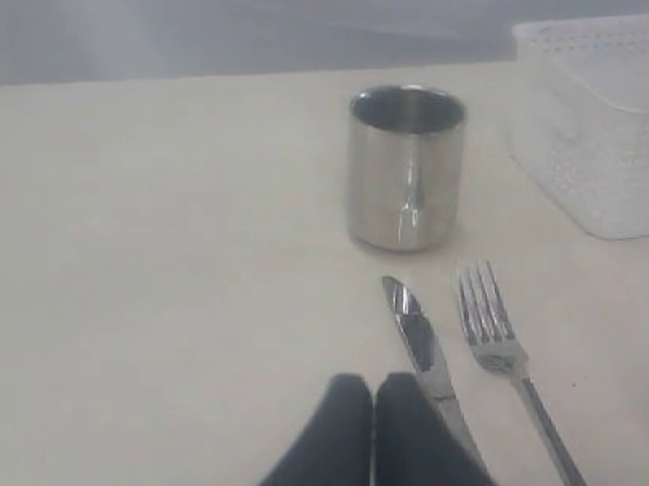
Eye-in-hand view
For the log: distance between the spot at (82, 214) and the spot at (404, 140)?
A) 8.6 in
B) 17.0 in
A
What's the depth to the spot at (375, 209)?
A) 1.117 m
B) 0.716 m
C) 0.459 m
C
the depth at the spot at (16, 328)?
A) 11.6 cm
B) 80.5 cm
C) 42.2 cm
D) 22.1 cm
C
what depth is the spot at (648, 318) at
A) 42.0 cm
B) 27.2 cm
A
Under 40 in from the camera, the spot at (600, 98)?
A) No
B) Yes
B
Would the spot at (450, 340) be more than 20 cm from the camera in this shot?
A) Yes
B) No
A
